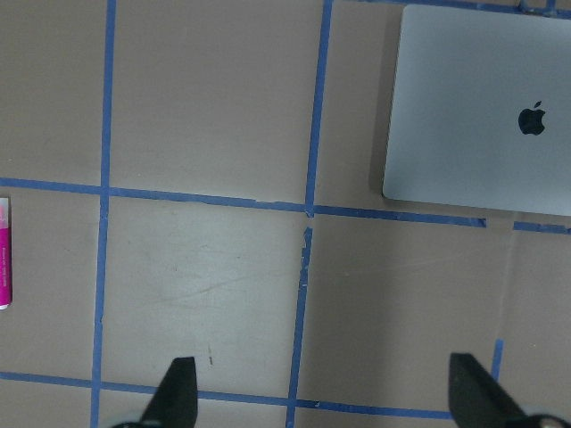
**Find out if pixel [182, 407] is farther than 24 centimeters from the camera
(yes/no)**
no

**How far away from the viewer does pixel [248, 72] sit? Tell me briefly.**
It's about 46.7 centimeters away.

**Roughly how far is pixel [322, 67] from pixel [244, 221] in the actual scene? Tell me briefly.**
Best guess: 19.7 centimeters.

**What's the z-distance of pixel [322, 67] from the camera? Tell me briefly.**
The depth is 46.5 centimeters.

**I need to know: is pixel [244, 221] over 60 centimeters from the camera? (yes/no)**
no

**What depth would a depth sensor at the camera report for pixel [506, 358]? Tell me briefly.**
About 49.5 centimeters from the camera.

